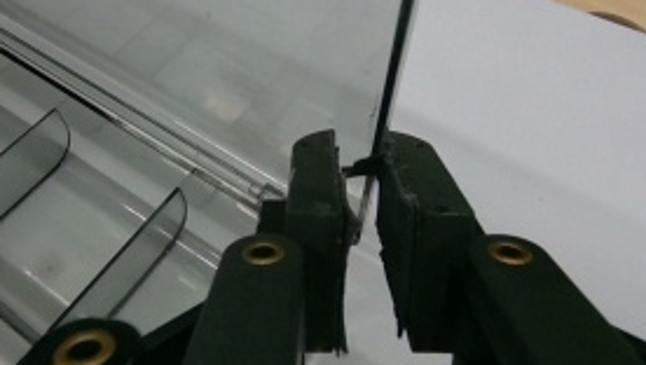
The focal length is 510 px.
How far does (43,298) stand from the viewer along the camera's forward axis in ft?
0.558

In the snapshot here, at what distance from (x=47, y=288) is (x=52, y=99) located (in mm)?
83

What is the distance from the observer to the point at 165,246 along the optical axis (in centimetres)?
17.5

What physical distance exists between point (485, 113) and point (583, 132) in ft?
0.135

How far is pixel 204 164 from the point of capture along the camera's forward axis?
0.151 metres

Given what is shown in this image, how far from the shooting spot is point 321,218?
0.077 meters

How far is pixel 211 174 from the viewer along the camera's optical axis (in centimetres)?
15.0

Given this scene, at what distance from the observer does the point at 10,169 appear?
17.6 centimetres

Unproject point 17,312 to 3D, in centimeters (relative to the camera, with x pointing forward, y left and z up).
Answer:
(16.7, 10.0, -4.2)

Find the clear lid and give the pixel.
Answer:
(207, 15)

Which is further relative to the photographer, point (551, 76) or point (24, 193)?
point (551, 76)

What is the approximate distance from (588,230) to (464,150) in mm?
54

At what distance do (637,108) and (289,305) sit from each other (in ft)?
0.714

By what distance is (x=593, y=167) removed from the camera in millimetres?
205

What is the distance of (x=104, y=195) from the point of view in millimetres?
190

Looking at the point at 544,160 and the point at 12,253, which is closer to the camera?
the point at 12,253

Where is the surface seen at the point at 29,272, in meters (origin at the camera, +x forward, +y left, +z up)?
(0.174, 0.101, -0.031)

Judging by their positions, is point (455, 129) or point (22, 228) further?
point (455, 129)
